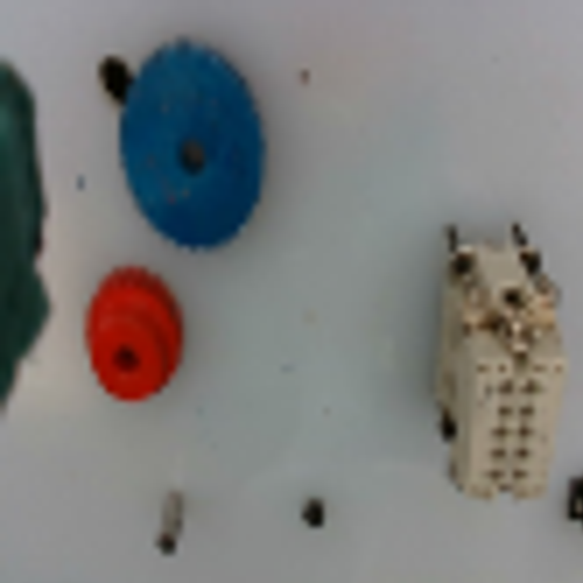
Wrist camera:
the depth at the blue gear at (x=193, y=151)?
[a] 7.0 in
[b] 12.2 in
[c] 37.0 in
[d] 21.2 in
[b]
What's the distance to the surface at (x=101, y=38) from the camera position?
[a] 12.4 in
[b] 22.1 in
[a]
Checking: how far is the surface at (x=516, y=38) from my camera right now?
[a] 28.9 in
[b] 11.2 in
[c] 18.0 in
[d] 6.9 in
[b]
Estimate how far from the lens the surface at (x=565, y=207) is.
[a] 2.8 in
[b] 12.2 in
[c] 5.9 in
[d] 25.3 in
[b]
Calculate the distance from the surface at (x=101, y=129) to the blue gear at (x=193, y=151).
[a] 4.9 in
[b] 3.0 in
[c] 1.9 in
[b]
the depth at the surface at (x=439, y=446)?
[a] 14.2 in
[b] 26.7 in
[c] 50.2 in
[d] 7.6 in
[a]
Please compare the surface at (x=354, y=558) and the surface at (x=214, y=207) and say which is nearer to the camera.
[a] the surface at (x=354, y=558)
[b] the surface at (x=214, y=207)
[b]
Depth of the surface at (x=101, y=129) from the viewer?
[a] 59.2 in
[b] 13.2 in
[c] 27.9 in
[b]
